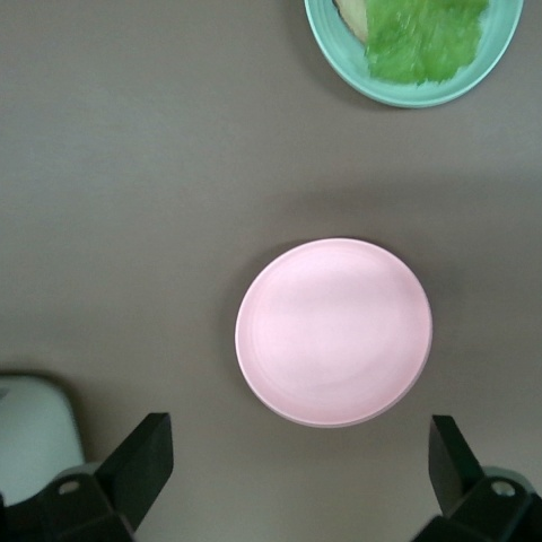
Tell me if the tool tip is pointed at the pink plate seen at (335, 318) with no more than 0.94 centimetres of miss. no
What is the remaining forward travel for the fingers to reach the mint-green plate seen at (342, 50)? [cm] A rough figure will do. ~25 centimetres
The mint-green plate seen at (342, 50) sits on which side of the fingers, left or right? right
In the wrist cam, what up/down offset separates the end effector's pointing axis from the mint-green plate seen at (342, 50)? [cm] A rough figure will do. 24 centimetres up
How far ahead of your fingertips is the pink plate seen at (335, 318), counting only the way the gripper faces? [cm] A rough figure will do. ~30 centimetres
